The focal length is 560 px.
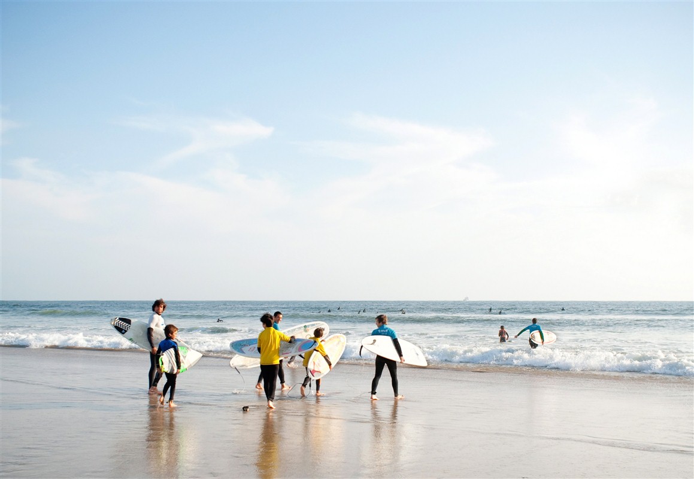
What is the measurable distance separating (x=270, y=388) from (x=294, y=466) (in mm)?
3290

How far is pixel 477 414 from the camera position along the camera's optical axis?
9.45 metres

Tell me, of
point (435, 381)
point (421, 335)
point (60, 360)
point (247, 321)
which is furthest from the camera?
point (247, 321)

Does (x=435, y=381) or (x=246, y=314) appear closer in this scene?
(x=435, y=381)

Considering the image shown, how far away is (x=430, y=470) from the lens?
6125 millimetres

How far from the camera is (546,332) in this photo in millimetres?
22906

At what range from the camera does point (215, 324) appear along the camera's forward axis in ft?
139

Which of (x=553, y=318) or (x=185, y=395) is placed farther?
(x=553, y=318)

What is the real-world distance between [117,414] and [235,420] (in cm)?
199

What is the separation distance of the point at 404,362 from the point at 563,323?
3299 cm

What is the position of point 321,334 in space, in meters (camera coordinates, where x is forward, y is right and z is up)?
(10.95, -0.49, -1.86)

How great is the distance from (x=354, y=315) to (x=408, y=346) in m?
41.3

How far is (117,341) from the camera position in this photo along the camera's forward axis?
2378 cm

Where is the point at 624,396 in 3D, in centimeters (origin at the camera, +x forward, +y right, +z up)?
(1162, 577, -327)

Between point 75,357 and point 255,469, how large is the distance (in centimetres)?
1479

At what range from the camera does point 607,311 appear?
5872cm

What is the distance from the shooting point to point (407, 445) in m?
7.16

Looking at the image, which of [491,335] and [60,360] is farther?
[491,335]

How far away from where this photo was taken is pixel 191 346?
21.8 meters

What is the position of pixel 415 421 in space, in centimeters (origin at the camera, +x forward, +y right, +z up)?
(877, 107, -285)

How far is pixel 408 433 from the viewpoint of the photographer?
7895mm

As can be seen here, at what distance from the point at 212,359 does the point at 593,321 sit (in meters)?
33.4

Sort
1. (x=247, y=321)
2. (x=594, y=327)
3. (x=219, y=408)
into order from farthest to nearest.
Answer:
(x=247, y=321) → (x=594, y=327) → (x=219, y=408)
